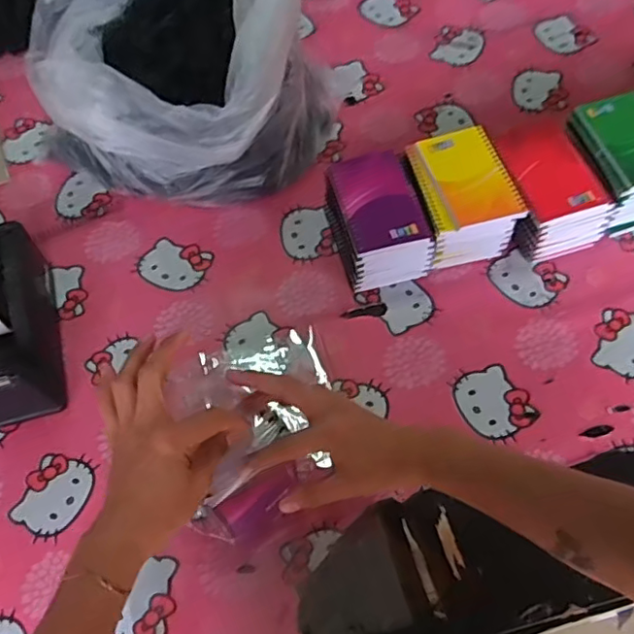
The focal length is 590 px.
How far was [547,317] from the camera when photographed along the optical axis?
2.282 feet

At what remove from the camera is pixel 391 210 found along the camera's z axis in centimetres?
67.1

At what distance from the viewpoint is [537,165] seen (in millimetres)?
704

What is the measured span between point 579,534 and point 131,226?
61.3cm

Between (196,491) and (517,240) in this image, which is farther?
(517,240)

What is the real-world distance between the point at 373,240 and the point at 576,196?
0.758 ft

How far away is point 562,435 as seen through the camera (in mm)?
626

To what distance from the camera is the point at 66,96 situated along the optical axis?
68.5 cm

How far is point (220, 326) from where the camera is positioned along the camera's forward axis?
0.69m

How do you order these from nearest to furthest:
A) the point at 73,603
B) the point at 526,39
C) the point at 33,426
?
the point at 73,603, the point at 33,426, the point at 526,39

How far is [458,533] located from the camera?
569 millimetres

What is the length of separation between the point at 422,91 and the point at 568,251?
321 millimetres

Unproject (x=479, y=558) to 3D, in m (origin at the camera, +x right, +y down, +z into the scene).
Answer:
(0.156, 0.235, 0.558)

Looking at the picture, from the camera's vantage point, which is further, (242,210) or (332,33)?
(332,33)

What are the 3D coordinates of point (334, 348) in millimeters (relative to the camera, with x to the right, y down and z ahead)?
(18, 38, 673)

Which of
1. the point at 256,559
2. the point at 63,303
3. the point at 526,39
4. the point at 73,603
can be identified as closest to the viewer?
the point at 73,603

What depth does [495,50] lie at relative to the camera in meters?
0.94

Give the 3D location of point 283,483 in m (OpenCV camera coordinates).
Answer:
(-0.033, 0.166, 0.569)

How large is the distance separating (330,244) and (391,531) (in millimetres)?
355

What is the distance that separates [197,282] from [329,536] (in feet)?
1.12

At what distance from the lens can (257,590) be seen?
0.54 metres

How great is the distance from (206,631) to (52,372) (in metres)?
0.32
